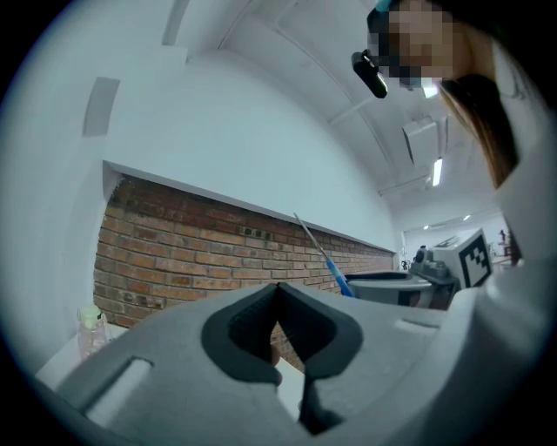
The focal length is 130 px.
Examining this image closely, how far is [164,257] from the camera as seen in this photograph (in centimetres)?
46.5

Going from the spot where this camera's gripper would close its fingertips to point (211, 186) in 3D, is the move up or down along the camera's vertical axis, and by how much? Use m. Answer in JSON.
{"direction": "up", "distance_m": 0.199}

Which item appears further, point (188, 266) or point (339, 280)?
point (188, 266)

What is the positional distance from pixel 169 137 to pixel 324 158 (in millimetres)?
1266

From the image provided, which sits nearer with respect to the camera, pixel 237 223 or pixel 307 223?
pixel 237 223

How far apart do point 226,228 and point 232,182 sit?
0.798 feet

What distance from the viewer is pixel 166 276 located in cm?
45.1

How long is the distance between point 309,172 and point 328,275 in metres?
0.913

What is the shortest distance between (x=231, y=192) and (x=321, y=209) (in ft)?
2.242

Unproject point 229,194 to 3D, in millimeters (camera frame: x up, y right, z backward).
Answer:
(117, -216, -565)

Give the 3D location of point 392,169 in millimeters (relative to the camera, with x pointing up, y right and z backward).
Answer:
(1221, 2716, -2421)

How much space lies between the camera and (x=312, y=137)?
47.22 inches

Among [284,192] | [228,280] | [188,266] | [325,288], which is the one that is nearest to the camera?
[188,266]

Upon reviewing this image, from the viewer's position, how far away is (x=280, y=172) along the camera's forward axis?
2.596 ft

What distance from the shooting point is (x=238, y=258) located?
26.47 inches

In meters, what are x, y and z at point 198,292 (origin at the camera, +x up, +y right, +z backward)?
(-0.334, -0.367, -0.518)

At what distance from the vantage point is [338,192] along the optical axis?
1.240 metres

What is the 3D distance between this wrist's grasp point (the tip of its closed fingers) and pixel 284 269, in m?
0.771

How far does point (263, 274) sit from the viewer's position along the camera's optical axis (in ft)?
2.417

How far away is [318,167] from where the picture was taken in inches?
43.74

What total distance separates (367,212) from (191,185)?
218.3cm

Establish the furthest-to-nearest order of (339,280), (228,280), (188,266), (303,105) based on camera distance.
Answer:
(303,105) → (228,280) → (188,266) → (339,280)

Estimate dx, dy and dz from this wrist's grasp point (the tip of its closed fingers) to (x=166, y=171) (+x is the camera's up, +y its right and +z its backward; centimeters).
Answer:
(25.0, -44.6, -30.3)

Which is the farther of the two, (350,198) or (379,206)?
(379,206)

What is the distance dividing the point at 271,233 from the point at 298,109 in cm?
137.4

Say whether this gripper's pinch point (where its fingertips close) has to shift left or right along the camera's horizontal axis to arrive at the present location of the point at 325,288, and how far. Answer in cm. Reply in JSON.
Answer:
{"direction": "right", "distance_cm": 40.9}

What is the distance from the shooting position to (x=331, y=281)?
1.117 metres
